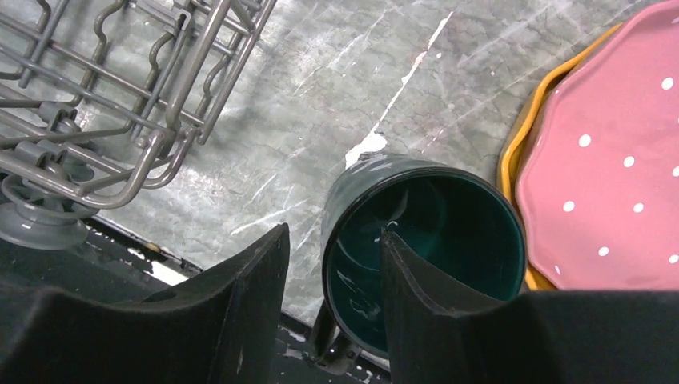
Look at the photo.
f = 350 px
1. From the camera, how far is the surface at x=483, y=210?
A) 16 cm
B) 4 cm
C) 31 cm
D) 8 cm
A
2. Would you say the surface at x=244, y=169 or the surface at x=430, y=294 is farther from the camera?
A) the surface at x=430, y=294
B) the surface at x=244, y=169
B
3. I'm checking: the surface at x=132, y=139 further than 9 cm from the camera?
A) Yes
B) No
A
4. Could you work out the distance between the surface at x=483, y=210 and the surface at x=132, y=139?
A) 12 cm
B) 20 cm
B
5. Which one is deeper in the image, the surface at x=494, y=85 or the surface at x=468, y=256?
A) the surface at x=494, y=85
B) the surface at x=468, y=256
A
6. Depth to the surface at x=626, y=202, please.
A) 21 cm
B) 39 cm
A
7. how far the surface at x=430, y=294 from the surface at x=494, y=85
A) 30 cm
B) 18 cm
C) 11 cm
B
